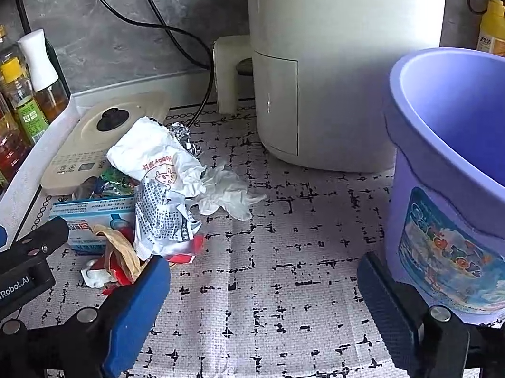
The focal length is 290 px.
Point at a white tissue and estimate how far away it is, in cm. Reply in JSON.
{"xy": [225, 189], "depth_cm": 29.3}
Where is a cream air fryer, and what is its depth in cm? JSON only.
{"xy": [338, 52], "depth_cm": 22.8}
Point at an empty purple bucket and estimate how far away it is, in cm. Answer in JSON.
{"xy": [500, 161], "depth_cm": 21.1}
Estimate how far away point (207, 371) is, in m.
0.183
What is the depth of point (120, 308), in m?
0.073
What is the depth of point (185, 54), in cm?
43.2
